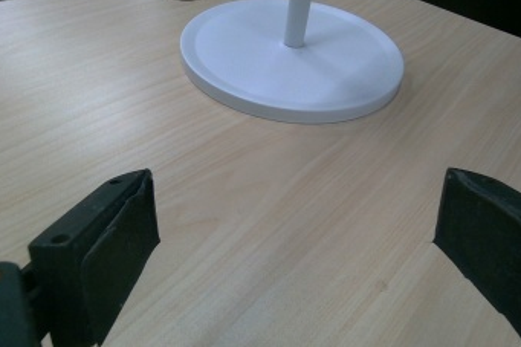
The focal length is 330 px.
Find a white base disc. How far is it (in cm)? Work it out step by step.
Pixel: (327, 81)
Endpoints: (181, 47), (402, 75)
Apparent size = √((402 - 181)² + (75 - 47)²) = 223 px
Physical size ≈ 19.4 cm
Depth = focal length × physical size / apparent size = 330 × 19.4 / 223 = 28.7 cm
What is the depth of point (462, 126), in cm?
26.3
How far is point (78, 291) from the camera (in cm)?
5.9
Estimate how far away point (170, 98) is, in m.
0.254
